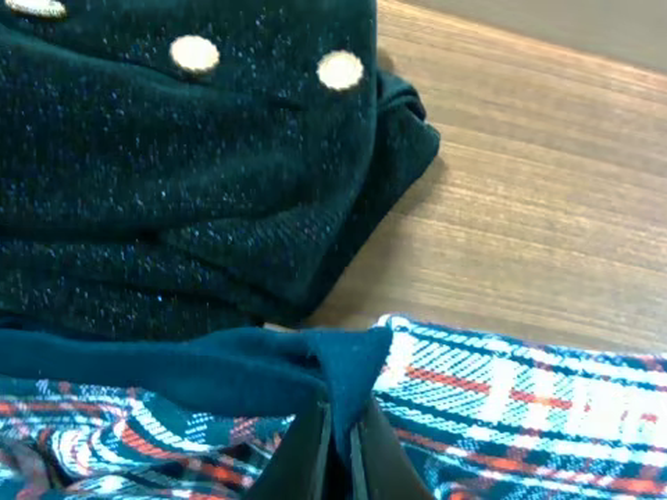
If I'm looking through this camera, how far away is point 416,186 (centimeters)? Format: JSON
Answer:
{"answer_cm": 28.3}
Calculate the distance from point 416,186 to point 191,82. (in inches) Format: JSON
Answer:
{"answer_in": 5.6}
